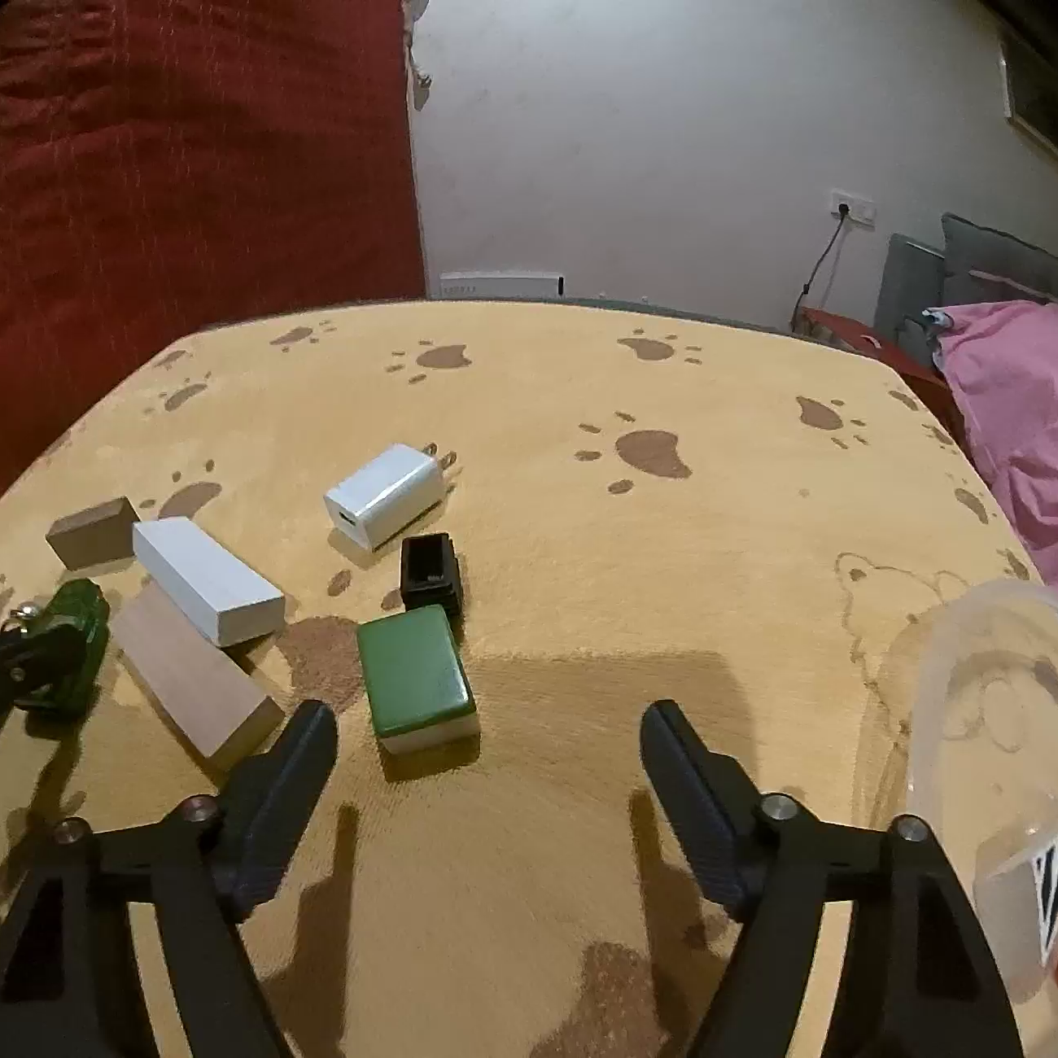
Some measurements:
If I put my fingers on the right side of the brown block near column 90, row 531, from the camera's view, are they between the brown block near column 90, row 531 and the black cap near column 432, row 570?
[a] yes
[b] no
a
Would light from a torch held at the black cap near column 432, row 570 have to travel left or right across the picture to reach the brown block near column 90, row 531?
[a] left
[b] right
a
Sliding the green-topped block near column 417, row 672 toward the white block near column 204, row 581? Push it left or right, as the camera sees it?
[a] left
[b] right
a
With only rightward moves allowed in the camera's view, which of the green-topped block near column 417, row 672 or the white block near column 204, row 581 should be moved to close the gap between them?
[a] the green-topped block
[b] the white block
b
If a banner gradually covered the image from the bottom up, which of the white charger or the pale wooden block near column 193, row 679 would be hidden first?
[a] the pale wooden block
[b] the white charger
a
